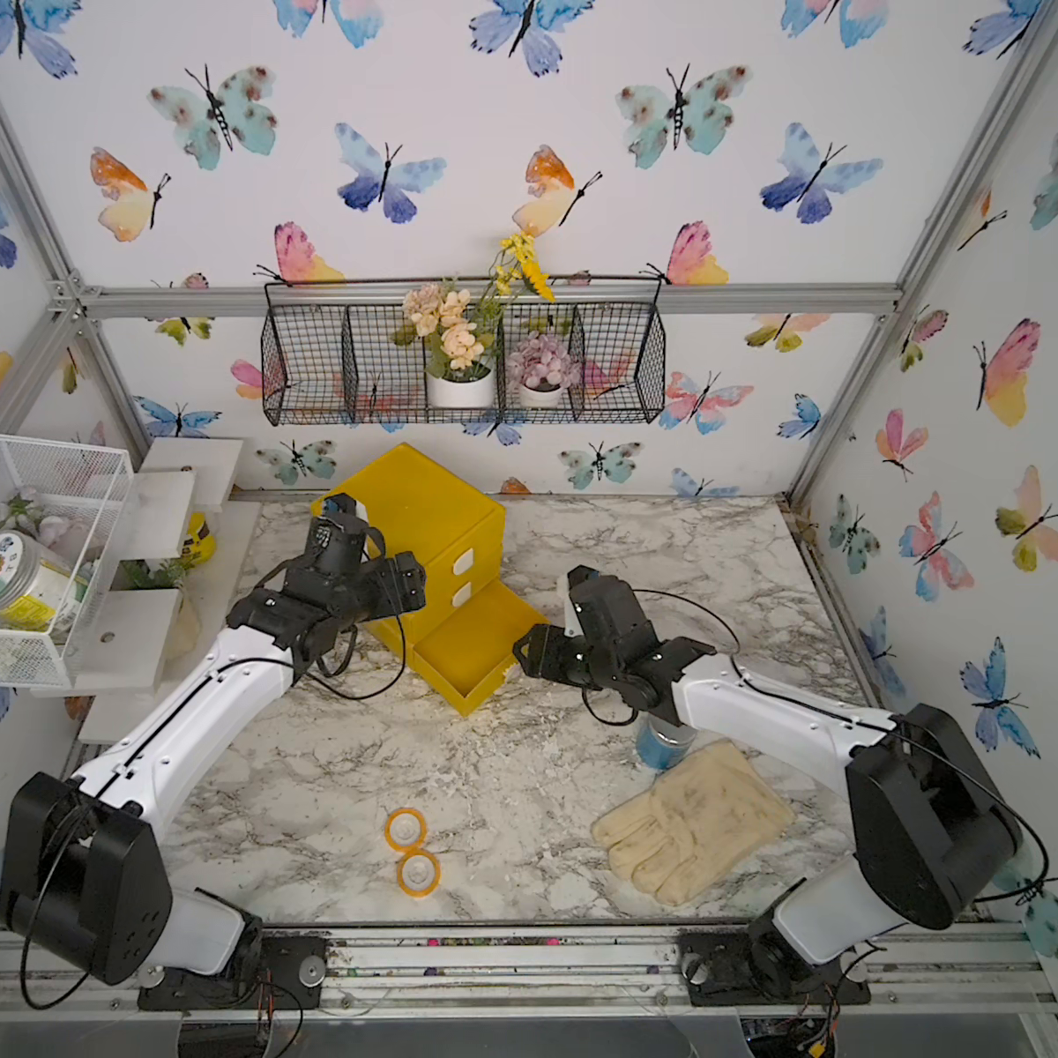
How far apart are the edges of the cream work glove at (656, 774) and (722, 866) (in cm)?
12.9
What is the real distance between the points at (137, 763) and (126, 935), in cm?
10.5
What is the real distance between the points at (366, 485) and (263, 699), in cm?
45.7
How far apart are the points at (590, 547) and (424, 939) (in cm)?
66.7
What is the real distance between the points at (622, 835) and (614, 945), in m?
0.125
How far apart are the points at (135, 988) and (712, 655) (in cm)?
72.7
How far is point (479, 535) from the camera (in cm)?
89.2
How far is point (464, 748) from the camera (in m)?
0.930
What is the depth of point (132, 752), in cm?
46.0
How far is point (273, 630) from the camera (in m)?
0.570
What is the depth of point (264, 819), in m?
0.871
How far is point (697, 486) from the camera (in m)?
1.253
